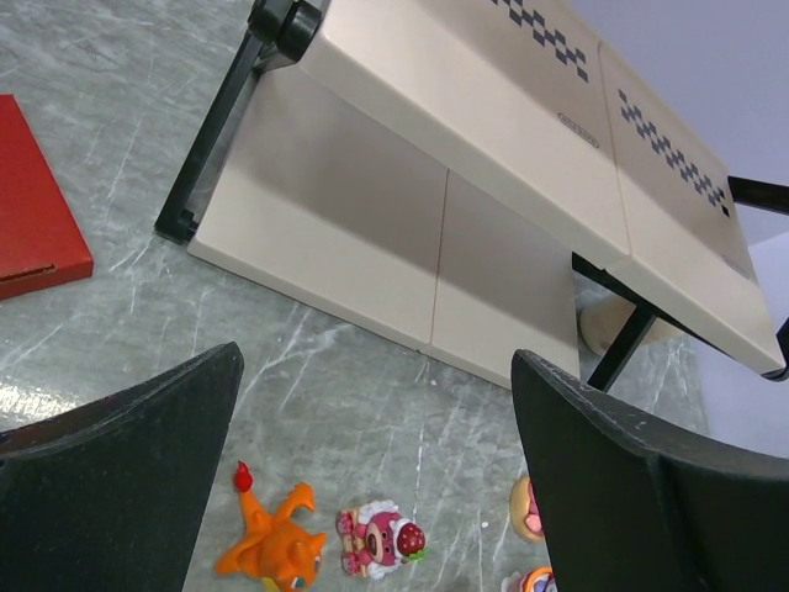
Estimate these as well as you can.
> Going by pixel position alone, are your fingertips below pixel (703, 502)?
No.
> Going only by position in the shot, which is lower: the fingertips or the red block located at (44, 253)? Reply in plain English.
The fingertips are lower in the shot.
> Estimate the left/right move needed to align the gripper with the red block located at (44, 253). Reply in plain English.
About 0.216 metres left, I think.
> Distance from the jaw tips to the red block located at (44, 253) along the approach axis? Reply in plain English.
0.130 metres forward.
